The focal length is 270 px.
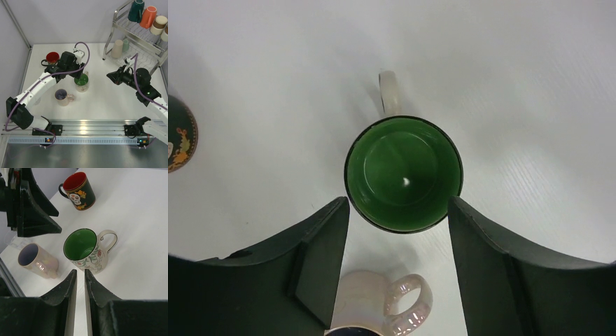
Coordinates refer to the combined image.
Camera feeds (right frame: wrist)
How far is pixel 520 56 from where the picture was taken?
0.333 metres

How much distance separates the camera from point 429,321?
0.353 metres

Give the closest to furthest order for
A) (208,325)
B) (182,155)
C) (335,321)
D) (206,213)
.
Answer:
(208,325), (335,321), (182,155), (206,213)

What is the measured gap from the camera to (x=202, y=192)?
33.9 centimetres

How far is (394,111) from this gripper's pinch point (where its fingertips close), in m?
0.117

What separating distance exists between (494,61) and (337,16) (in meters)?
0.199

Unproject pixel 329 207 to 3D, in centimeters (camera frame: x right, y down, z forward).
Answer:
(-3.0, 1.8, 12.5)

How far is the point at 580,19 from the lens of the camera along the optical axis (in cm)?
33.2

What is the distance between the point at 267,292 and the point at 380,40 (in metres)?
0.326

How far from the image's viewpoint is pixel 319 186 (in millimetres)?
340

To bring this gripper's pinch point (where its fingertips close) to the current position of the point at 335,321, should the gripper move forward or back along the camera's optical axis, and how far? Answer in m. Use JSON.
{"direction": "forward", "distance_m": 0.092}

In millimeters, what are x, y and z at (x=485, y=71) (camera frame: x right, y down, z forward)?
(110, -119, 334)

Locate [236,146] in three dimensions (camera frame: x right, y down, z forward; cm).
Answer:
(-19.7, -2.7, 33.6)

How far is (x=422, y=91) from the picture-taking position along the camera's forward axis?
1.098 feet

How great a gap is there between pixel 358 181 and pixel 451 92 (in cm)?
16.2

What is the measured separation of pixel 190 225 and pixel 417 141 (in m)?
0.303

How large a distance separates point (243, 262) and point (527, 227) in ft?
1.161

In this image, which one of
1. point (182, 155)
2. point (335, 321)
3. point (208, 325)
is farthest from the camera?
point (182, 155)

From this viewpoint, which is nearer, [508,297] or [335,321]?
[508,297]

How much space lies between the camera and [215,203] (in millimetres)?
340

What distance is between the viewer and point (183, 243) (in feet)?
1.125

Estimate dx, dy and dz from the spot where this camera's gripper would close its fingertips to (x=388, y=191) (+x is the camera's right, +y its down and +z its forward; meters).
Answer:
(-0.010, 0.009, 0.184)

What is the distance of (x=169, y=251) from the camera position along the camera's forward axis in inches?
13.51

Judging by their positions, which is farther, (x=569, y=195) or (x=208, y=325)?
(x=569, y=195)

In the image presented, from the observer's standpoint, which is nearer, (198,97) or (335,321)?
(335,321)

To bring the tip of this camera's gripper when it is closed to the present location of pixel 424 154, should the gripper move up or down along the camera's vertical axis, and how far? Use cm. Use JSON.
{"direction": "up", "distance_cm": 3.6}

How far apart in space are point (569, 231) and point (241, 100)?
44.4 cm
